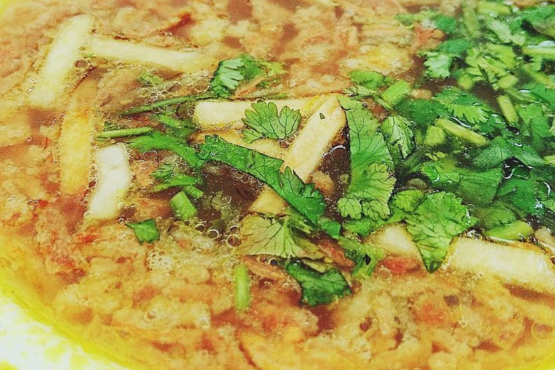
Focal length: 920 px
I need the length of the cilantro stem seen at (164, 104). (Unit: centimeters) Digits only.
Answer:
2.2
Which sits closer to the camera, the cilantro stem seen at (164, 104) or the bamboo shoot strip seen at (481, 258), in this frame?
Answer:
bamboo shoot strip
